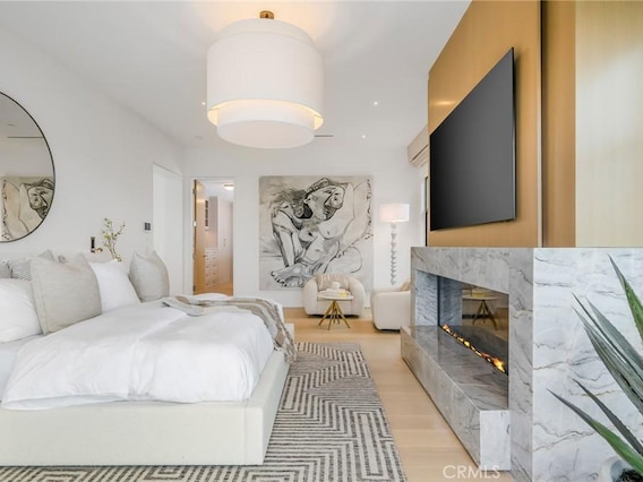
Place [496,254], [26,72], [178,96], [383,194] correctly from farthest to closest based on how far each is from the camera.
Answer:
[383,194] → [178,96] → [26,72] → [496,254]

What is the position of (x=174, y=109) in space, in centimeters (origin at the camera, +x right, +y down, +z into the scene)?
(-176, -158, 475)

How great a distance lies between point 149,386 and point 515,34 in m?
2.62

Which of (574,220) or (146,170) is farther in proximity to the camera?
(146,170)

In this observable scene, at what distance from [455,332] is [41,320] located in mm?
2916

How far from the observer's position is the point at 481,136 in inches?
97.9

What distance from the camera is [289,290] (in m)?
6.65

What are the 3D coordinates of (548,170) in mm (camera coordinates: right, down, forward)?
(1080, -337, 1899)

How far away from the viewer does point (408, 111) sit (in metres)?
4.80

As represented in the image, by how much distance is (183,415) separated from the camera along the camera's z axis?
1.86 metres

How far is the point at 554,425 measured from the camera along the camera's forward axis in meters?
1.64

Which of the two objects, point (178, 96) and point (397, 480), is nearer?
point (397, 480)

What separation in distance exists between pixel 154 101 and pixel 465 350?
411cm

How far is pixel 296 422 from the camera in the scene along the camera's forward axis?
235 centimetres

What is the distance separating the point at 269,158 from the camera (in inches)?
263

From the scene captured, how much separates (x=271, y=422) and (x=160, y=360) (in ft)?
2.25

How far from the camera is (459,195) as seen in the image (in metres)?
2.89

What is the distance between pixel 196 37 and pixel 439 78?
203 centimetres

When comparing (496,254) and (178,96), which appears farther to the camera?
(178,96)

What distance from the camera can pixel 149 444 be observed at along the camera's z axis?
187cm

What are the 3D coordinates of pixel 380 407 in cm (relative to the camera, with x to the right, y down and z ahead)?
(38, 108, 256)

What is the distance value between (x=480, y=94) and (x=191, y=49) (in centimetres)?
227

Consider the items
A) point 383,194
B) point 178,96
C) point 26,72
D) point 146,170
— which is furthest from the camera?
point 383,194
